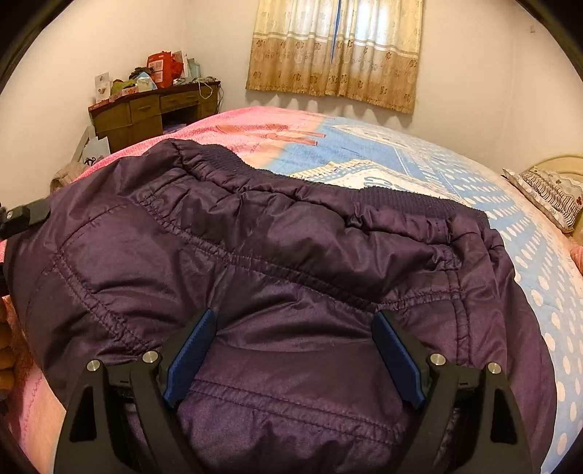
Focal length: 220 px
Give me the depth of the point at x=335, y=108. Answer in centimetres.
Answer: 159.9 cm
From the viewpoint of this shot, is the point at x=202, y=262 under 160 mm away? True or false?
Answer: true
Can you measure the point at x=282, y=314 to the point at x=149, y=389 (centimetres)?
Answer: 7.2 cm
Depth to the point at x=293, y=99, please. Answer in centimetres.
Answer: 164.2 cm
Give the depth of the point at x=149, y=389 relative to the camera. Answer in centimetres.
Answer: 4.6 cm
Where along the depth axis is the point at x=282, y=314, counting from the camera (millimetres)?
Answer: 107 mm
